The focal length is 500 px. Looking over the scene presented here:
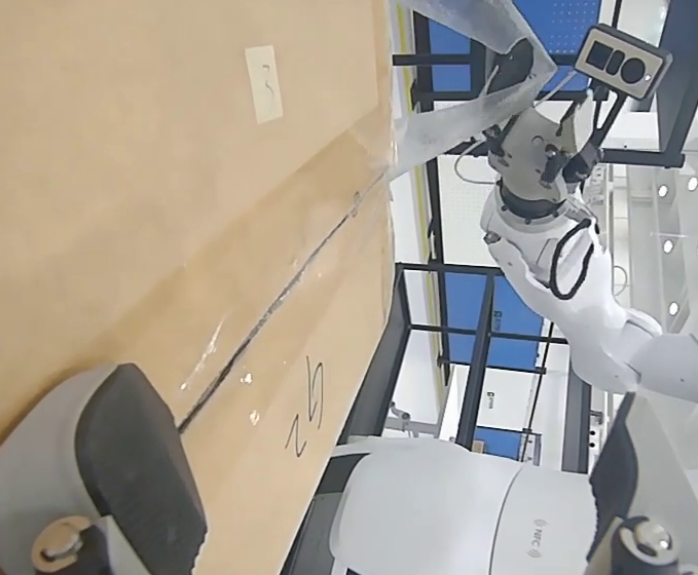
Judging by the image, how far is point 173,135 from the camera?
123 mm

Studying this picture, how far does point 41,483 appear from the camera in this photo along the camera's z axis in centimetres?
7.7

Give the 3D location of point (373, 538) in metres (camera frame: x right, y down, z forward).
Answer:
(0.026, 0.281, 0.515)

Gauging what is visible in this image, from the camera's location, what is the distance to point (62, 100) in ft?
0.308

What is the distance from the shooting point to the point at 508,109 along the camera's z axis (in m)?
0.384

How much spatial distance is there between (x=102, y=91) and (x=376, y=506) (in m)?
0.522

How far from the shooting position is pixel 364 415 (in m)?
1.546

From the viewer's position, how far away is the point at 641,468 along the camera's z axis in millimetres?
87

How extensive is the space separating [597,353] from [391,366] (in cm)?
119.7

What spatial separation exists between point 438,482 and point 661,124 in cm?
79.2

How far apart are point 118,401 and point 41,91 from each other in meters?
0.054

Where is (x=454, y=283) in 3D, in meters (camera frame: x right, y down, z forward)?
(0.704, -0.025, 3.300)

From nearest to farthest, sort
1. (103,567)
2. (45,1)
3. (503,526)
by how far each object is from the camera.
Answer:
(103,567)
(45,1)
(503,526)

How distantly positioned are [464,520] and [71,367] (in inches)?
18.69

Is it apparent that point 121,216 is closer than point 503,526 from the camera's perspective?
Yes

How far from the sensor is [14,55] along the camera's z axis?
85 mm

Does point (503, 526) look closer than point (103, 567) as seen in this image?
No

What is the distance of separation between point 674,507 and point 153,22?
143 mm

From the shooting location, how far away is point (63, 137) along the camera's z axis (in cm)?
9.4

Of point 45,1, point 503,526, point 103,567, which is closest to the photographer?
point 103,567

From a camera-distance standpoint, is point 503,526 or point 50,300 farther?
point 503,526

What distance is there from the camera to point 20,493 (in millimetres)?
76

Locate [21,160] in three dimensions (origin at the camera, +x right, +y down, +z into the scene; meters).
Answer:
(-0.053, -0.020, 0.086)
